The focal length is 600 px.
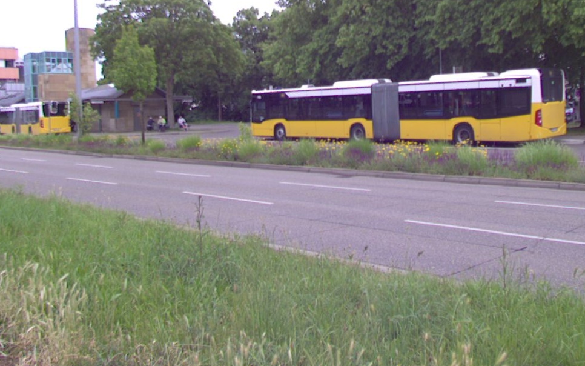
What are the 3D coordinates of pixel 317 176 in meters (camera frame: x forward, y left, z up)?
(18.30, -0.74, 0.22)

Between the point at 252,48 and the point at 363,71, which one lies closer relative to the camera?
the point at 363,71

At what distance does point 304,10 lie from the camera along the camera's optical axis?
37607 mm

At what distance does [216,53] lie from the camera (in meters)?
55.6

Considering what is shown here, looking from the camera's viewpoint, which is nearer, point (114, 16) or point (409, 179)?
point (409, 179)

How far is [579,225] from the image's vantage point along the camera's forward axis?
8.39m

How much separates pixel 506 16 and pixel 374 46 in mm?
10389

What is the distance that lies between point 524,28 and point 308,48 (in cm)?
1313

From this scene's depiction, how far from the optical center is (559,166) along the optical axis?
14412 millimetres

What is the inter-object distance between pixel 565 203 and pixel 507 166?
5420mm

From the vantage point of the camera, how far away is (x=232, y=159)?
22616mm

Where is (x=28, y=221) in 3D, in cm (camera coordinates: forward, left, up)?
(785, 332, -46)

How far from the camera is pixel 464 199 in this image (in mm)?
11676

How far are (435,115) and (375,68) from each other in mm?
9122

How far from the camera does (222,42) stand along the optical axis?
50622mm

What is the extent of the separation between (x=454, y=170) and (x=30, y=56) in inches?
2558

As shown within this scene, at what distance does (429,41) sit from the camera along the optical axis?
30.2 metres

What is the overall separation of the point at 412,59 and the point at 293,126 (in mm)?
7594

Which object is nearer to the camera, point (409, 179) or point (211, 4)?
point (409, 179)

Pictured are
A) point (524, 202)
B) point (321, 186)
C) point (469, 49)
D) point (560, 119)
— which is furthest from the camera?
point (469, 49)

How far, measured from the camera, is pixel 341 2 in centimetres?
3503

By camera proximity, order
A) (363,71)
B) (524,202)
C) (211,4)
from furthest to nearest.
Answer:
(211,4)
(363,71)
(524,202)

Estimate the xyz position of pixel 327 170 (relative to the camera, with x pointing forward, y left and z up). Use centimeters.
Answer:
(1855, -108, 38)
